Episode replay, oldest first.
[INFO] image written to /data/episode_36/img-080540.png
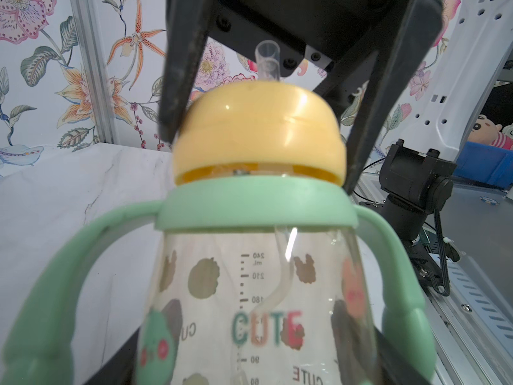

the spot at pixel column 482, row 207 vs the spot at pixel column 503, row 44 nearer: The spot at pixel column 503, row 44
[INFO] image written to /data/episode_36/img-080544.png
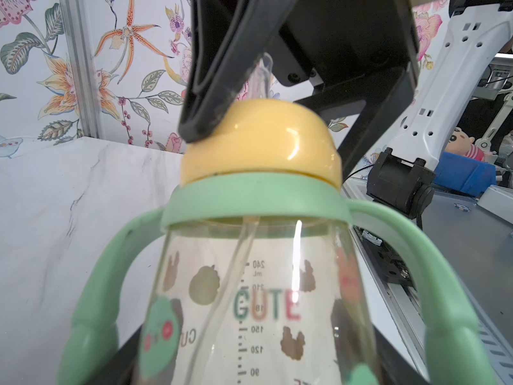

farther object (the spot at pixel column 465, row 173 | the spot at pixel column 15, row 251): The spot at pixel column 465, row 173
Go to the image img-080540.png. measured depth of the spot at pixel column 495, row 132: 0.682 metres
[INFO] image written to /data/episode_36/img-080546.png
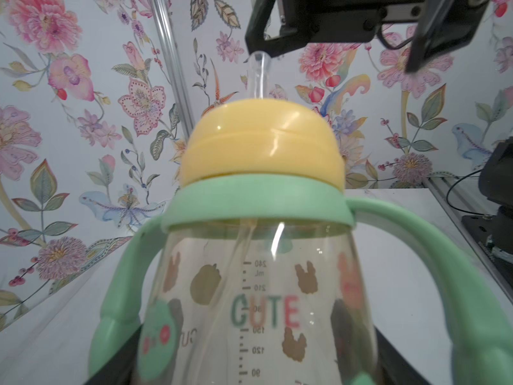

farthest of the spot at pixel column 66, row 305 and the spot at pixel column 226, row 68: The spot at pixel column 226, row 68
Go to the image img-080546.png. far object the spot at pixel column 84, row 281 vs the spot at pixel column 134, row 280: The spot at pixel column 84, row 281
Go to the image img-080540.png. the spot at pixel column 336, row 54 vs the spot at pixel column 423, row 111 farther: The spot at pixel column 423, row 111
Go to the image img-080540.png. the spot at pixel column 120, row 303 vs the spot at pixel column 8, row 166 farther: The spot at pixel column 8, row 166
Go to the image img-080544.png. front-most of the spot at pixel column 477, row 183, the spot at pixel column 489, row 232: The spot at pixel column 489, row 232
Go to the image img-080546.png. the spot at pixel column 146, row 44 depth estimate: 0.660 metres
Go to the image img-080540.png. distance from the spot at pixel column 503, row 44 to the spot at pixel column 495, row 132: 0.670 metres
